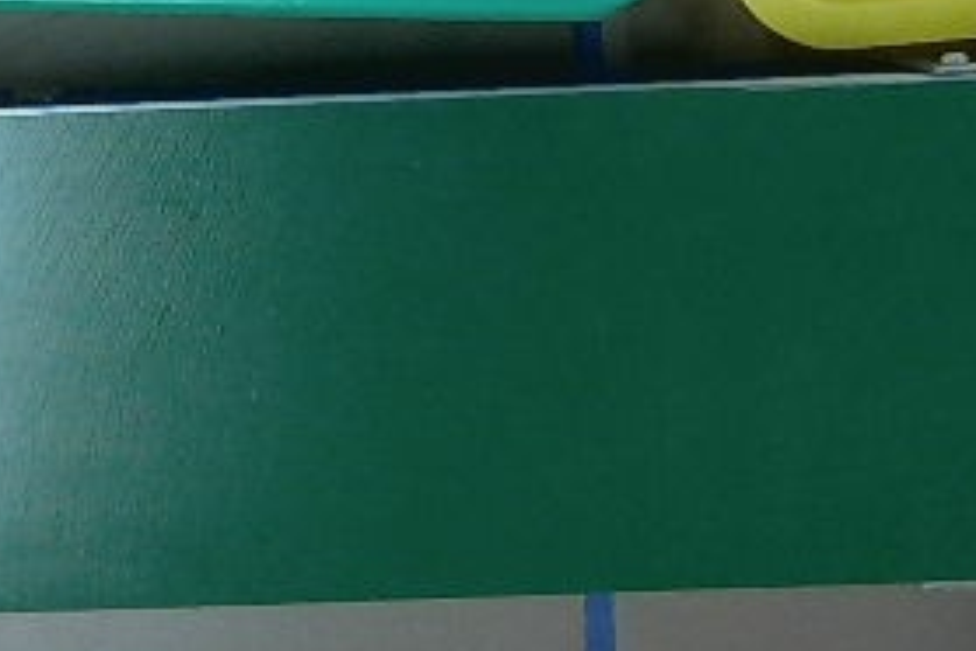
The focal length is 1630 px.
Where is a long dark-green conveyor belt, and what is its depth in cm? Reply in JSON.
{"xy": [872, 330], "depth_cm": 47.2}
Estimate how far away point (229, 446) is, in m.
0.48
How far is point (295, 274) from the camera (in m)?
0.47
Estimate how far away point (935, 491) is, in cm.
47.7
